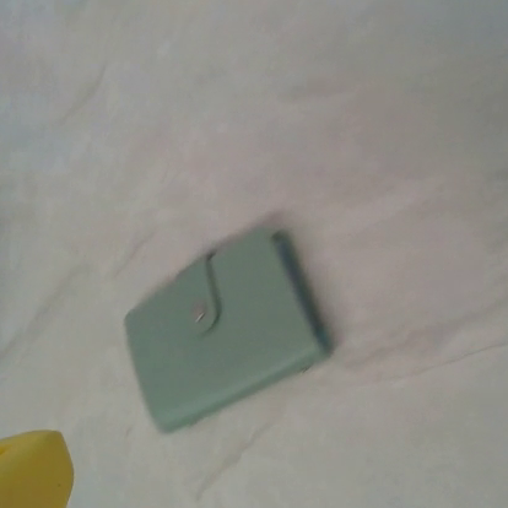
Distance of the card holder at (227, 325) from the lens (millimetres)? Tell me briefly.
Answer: The depth is 252 millimetres.
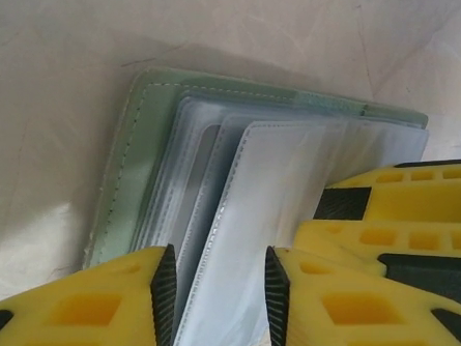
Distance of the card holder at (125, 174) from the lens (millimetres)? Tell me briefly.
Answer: The depth is 103 millimetres.
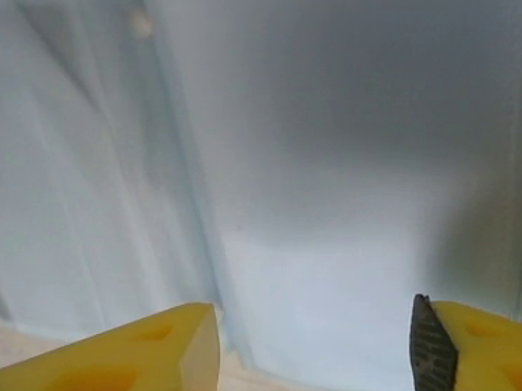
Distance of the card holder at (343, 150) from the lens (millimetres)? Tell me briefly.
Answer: The depth is 94 millimetres.
